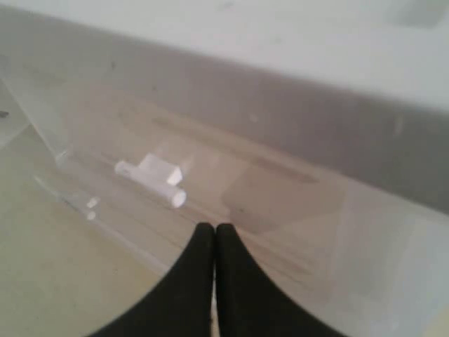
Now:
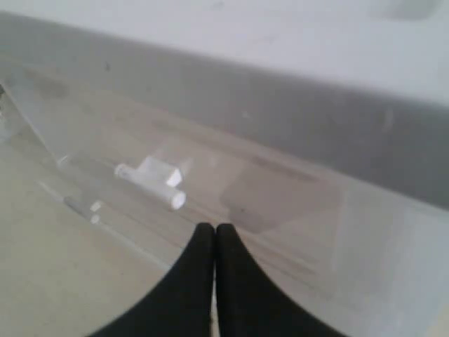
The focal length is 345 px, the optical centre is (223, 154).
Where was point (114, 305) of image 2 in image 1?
[108, 302]
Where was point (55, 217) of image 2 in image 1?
[51, 213]
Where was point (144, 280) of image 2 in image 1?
[139, 277]
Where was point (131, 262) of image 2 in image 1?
[126, 259]
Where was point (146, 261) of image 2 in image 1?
[142, 258]
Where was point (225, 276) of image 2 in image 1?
on the gripper
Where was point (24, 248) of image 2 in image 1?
[19, 243]
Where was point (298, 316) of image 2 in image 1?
on the gripper
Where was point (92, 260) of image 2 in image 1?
[87, 256]
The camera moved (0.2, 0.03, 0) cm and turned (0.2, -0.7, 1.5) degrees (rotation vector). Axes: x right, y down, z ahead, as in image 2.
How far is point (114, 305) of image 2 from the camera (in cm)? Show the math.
Match in image 1: (108, 302)
Lens distortion: small
With the camera's turn undone = (108, 302) rotated by (-0.2, 0.7, -1.5) degrees = (116, 306)
Parallax in x = 116 - 114 = 2 px, too small to triangulate
Estimated depth ≈ 28.4 cm
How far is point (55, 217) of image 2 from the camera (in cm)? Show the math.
Match in image 1: (51, 213)
Lens distortion: small
With the camera's turn undone = (51, 213) rotated by (-0.2, 0.7, -1.5) degrees = (58, 218)
Parallax in x = 58 - 55 = 3 px, too small to triangulate
Estimated depth ≈ 35.9 cm
